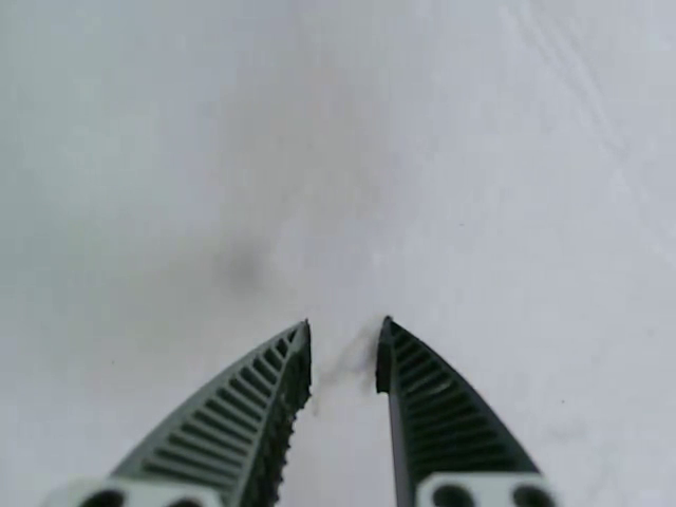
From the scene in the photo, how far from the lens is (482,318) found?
0.162 metres

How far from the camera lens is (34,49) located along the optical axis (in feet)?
0.546

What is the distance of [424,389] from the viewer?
3.99 inches

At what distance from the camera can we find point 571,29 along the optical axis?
0.159m

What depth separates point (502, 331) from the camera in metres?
0.162

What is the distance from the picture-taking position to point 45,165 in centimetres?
16.6

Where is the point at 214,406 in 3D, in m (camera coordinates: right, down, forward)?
(-0.022, 0.031, 0.094)

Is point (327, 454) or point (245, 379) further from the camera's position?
point (327, 454)

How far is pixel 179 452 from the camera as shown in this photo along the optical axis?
0.273 ft

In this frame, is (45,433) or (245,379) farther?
(45,433)

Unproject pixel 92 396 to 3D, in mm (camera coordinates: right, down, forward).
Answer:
(-80, 51, 165)

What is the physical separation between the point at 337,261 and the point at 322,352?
0.102 feet

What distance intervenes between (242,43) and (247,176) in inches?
1.78

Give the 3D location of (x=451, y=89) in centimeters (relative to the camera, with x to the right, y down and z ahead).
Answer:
(4.2, -5.3, 16.0)

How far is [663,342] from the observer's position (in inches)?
6.39

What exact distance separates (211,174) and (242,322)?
51 mm

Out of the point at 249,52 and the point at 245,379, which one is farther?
the point at 249,52

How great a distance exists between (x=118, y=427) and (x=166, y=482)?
10.2cm

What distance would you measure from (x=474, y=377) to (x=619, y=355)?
4.9 cm

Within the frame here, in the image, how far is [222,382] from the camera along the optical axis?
100 mm

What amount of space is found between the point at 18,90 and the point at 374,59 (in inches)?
4.85
